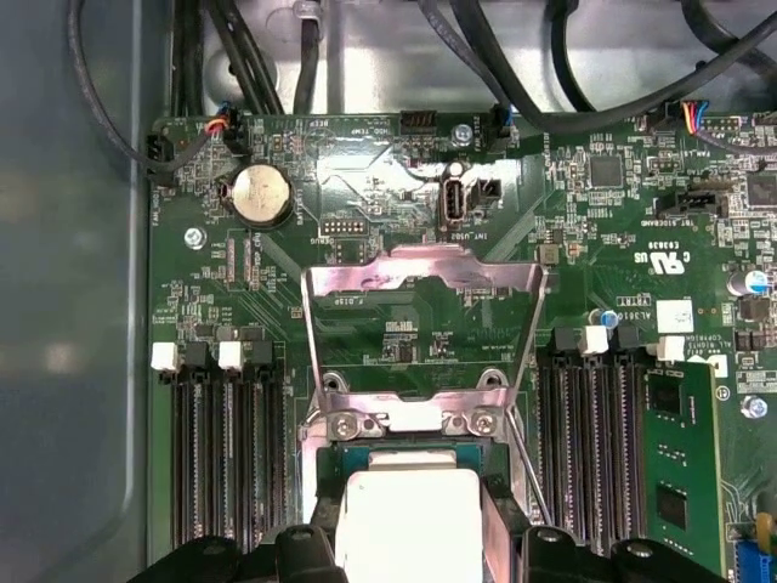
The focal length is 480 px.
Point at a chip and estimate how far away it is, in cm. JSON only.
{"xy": [670, 503], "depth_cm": 14.9}
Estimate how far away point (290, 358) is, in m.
0.165
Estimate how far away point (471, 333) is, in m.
0.168
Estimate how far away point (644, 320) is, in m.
0.170
